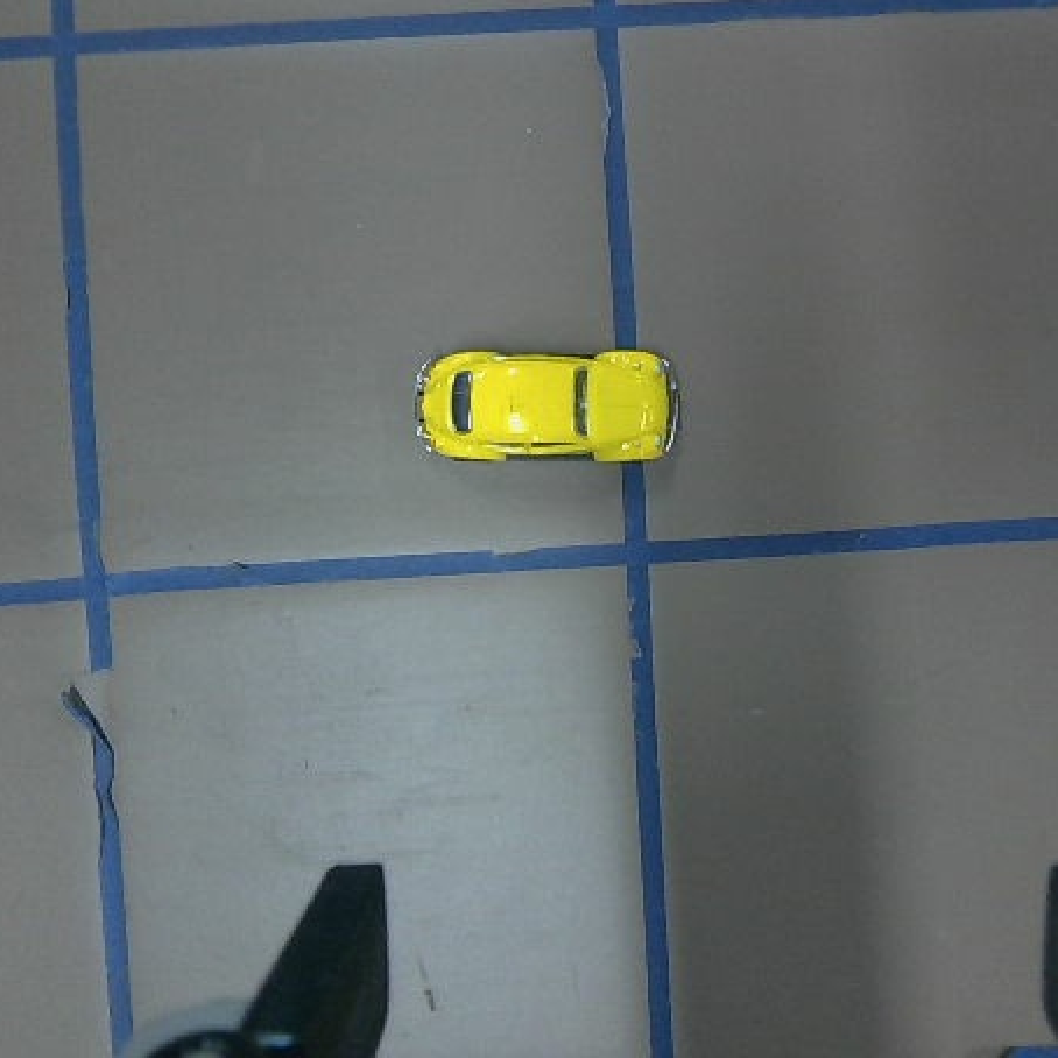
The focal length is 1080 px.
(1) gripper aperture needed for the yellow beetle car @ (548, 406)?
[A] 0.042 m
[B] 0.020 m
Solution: A
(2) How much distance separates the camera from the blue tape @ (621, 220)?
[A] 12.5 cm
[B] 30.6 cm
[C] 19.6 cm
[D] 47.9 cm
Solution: D
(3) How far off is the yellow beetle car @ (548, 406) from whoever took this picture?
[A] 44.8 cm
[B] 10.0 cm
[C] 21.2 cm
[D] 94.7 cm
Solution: A
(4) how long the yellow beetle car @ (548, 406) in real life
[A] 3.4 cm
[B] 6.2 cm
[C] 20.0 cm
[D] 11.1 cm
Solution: D
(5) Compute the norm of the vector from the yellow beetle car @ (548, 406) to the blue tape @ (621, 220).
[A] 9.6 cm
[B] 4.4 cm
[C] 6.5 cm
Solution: A
